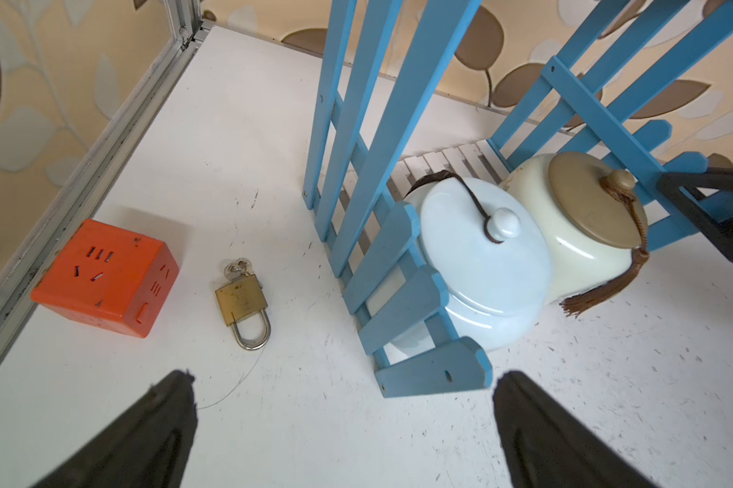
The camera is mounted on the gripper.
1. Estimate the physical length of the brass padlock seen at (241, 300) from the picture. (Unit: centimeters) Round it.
8
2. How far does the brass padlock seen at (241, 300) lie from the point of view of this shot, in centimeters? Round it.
27
